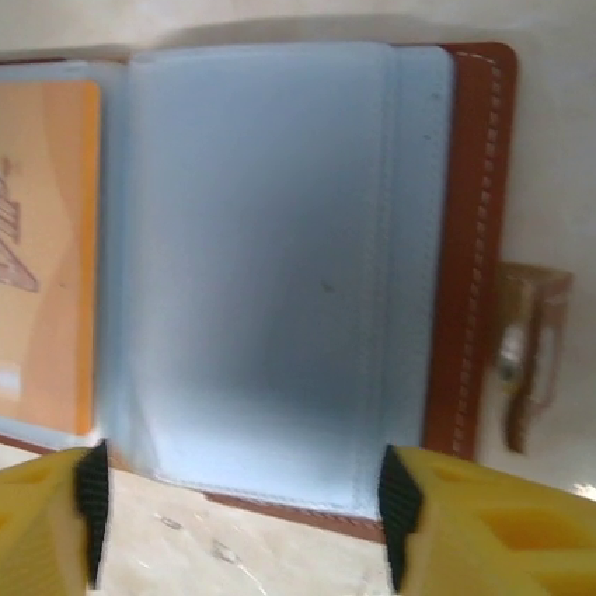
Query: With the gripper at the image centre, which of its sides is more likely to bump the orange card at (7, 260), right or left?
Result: Left
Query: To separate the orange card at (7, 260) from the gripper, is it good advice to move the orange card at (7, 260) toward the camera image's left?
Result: Yes
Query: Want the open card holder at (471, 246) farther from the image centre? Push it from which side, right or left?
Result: Left
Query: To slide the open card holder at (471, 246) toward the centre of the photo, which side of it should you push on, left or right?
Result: Right
